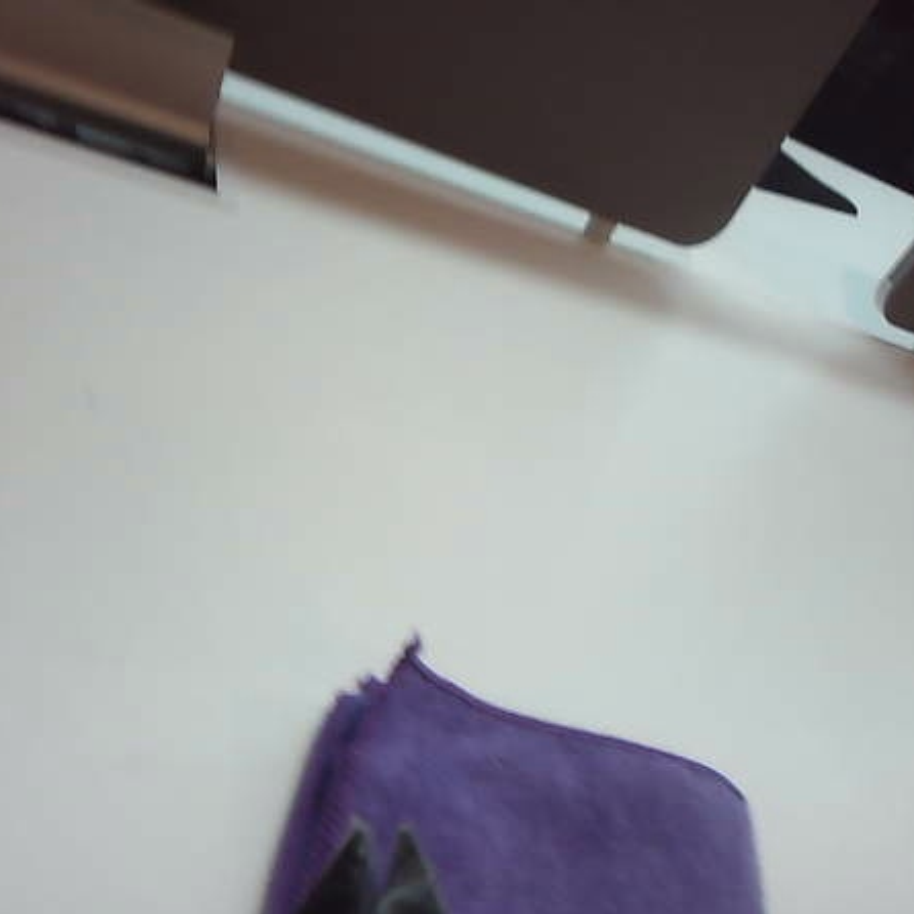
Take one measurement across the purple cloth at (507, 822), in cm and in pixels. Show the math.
Physical span ~ 14.8 cm
Edges: (300, 791), (755, 861)
Span in pixels = sqrt((755 - 300)**2 + (861 - 791)**2) = 460 px
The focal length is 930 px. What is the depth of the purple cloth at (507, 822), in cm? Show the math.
Depth = focal length * physical span / span in pixels = 930 * 14.8 / 460 = 29.9 cm
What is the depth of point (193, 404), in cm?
38.8
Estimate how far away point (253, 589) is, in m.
0.328
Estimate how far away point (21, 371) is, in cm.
35.8
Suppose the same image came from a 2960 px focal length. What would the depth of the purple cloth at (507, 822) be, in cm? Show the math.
Depth = focal length * physical span / span in pixels = 2960 * 14.8 / 460 = 95.2 cm
